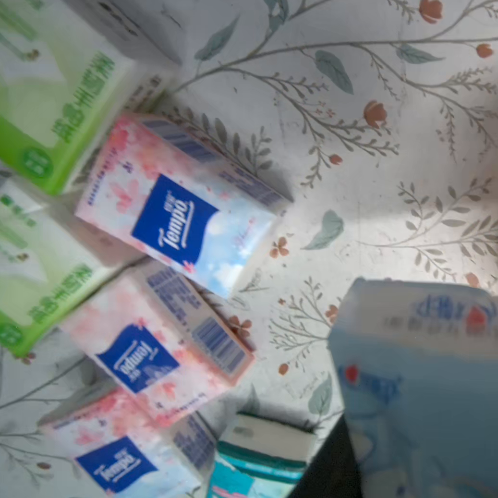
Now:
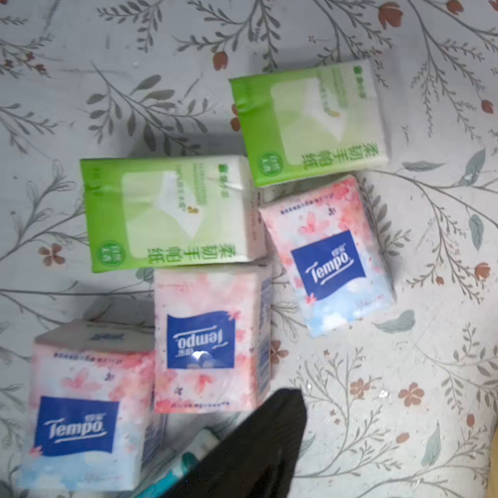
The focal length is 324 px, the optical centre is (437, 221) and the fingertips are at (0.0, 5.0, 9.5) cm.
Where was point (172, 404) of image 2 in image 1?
[165, 417]
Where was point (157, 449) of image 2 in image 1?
[209, 445]
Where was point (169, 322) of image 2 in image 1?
[102, 360]
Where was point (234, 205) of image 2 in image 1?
[49, 227]
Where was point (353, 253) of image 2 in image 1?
[186, 195]
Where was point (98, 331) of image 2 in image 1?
[86, 391]
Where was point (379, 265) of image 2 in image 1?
[226, 189]
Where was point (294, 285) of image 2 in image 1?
[167, 264]
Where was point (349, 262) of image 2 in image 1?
[189, 207]
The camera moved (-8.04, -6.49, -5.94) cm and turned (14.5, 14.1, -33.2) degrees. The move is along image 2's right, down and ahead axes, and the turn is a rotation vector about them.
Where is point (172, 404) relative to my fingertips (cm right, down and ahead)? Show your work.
In image 1: (165, 417)
Lens distortion: small
Without the rotation = (165, 417) rotated by (-14.5, -14.1, 33.2) degrees = (-228, 314)
Parallax in x = -228 - 172 = -400 px
Pixels from centre = -228 - 437 = -665 px
Depth = (focal length * move right - pixels from centre * move ahead) / parallax = (324 * (-8.04) - (-665) * (-5.94)) / (-400) = (-2604.96 - 3950.1) / (-400) = -6555.06 / (-400) = 16.4 cm
Right of the camera: about -13.5 cm
Down from the camera: about 8.7 cm
Offset = (right, down, depth) - fingertips = (-13.5, 8.7, 16.4) - (0.0, 5.0, 9.5) = (-13.5, 3.7, 6.9) cm
Between the fingers? no
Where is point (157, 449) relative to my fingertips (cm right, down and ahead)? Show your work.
In image 1: (209, 445)
Lens distortion: small
Without the rotation = (209, 445) rotated by (-14.5, -14.1, 33.2) degrees = (-199, 391)
Parallax in x = -199 - 157 = -356 px
Pixels from centre = -199 - 437 = -636 px
Depth = (focal length * move right - pixels from centre * move ahead) / parallax = (324 * (-8.04) - (-636) * (-5.94)) / (-356) = (-2604.96 - 3777.84) / (-356) = -6382.8 / (-356) = 17.9 cm
Right of the camera: about -15.6 cm
Down from the camera: about 11.8 cm
Offset = (right, down, depth) - fingertips = (-15.6, 11.8, 17.9) - (0.0, 5.0, 9.5) = (-15.6, 6.8, 8.4) cm
Between the fingers? no
